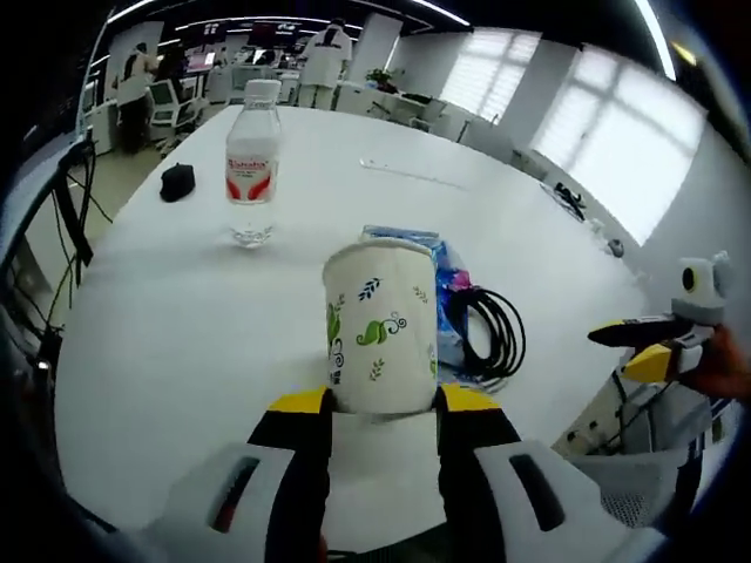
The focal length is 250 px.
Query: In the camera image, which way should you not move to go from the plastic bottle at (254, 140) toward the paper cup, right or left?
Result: Left
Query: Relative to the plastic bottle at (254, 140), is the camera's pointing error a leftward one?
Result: No
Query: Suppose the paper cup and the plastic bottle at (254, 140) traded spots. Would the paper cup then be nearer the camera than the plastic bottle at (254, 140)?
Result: No
